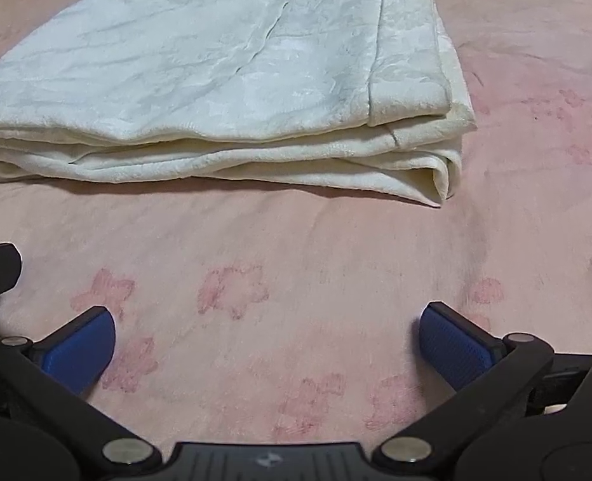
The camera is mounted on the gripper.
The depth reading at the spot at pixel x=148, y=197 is 19.9 cm.
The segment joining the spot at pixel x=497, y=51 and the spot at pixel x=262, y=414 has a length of 32.6 cm.
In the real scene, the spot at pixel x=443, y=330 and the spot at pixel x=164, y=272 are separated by 10.0 cm, point to point.
